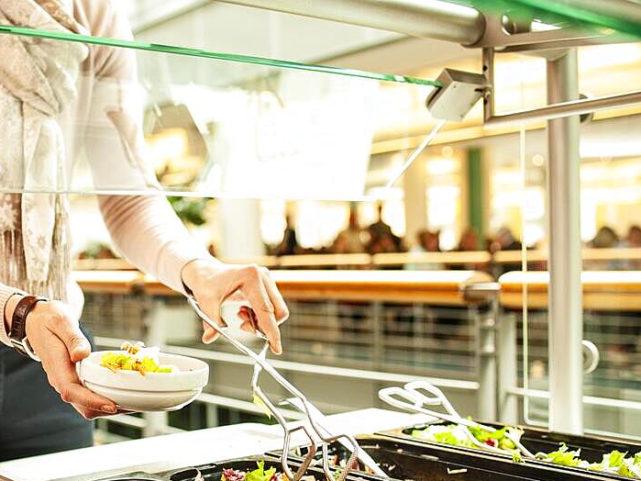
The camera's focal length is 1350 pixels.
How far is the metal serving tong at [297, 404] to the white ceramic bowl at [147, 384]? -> roughly 0.7 ft
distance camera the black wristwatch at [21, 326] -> Looks like 5.0 ft.
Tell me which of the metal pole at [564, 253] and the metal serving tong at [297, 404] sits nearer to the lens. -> The metal serving tong, it seems.
